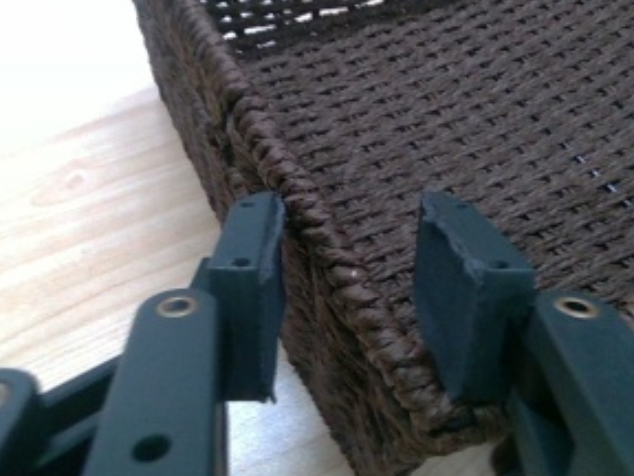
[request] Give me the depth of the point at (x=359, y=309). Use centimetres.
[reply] 10.1cm.
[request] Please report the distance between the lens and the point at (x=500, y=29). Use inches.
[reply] 12.4in.
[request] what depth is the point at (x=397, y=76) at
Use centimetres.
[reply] 28.8cm.
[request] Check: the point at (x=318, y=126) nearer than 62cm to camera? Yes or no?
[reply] Yes.
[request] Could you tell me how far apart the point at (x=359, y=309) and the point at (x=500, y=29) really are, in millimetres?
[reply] 286mm.
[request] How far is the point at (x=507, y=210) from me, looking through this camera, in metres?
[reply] 0.234m.
